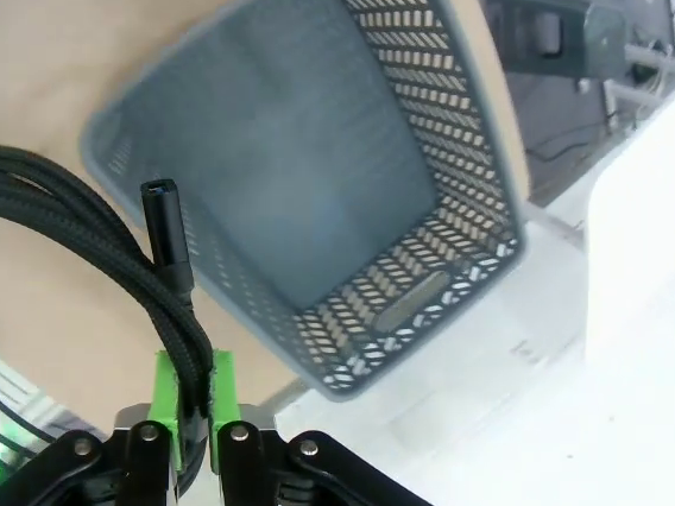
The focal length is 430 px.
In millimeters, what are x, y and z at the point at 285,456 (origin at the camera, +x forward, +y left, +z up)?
(92, 12, -47)

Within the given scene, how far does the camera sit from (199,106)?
313 mm

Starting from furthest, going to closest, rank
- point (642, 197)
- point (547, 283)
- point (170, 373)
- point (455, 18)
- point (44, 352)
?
point (547, 283) > point (642, 197) > point (44, 352) > point (455, 18) > point (170, 373)

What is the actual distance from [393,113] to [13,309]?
0.402 m

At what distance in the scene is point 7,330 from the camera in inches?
12.78

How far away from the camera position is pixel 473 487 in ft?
3.911

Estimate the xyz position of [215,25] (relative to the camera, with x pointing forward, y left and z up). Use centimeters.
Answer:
(28.5, 9.1, 17.2)

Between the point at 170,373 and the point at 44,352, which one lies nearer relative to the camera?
the point at 170,373

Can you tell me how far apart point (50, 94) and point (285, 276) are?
27.2 centimetres

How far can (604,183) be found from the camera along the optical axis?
629 mm

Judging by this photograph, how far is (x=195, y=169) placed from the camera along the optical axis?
33.6cm

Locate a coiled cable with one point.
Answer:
[64,217]

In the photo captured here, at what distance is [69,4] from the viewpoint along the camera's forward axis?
23.3 centimetres

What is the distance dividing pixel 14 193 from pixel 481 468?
4.733 ft

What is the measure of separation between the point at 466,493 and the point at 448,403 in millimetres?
324

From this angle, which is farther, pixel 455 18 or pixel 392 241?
pixel 392 241

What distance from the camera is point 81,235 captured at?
97mm

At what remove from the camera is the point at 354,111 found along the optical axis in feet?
1.206
